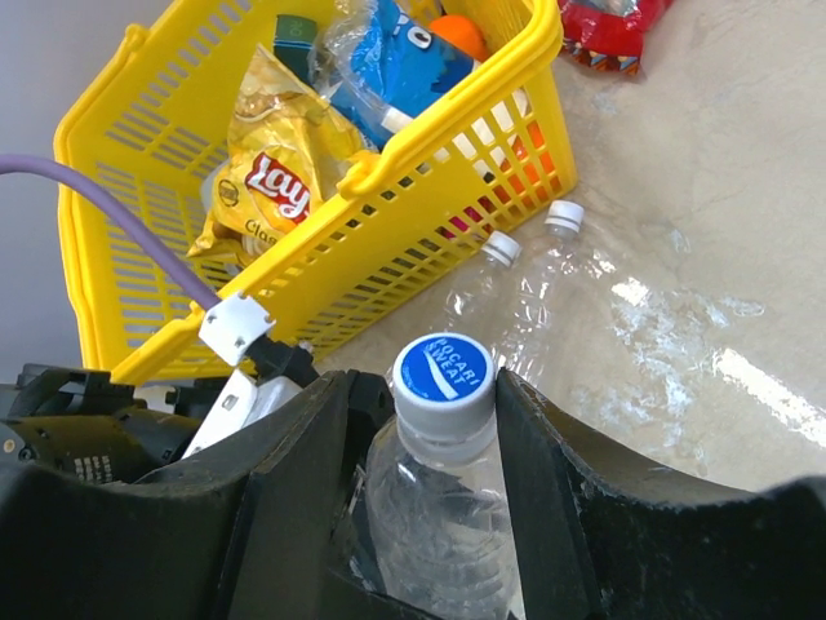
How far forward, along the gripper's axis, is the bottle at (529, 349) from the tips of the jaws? 0.204 m
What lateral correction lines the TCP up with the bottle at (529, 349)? 0.102 m right
